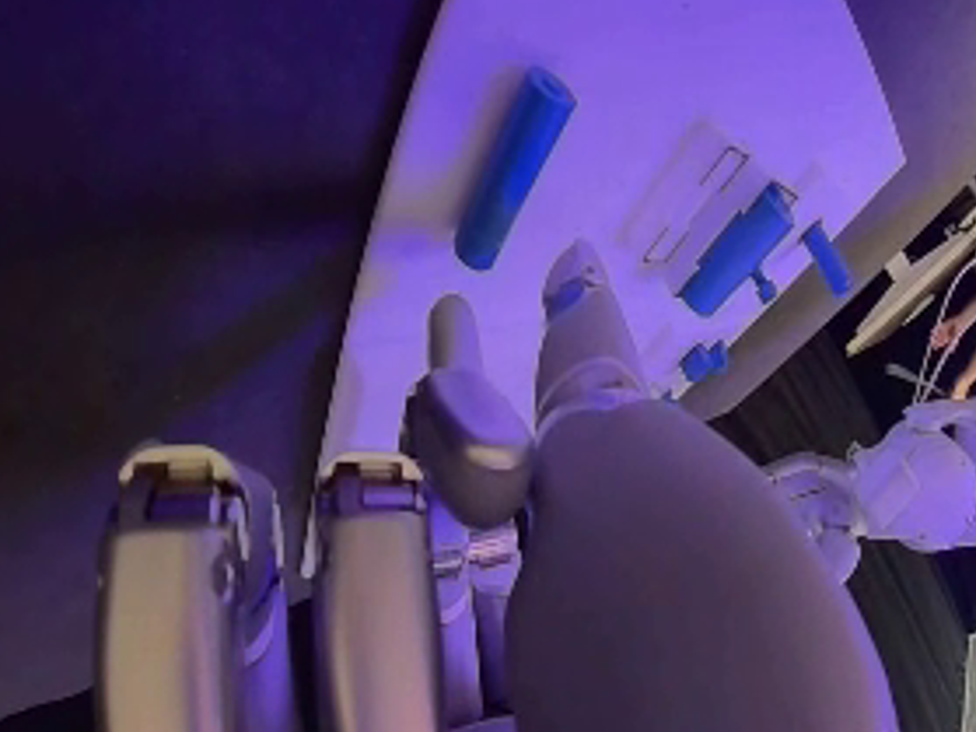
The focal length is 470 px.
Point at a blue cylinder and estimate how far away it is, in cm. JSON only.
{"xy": [547, 103], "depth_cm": 10.4}
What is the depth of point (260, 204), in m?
0.10
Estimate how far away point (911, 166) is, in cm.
32.4
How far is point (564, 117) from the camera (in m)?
0.11
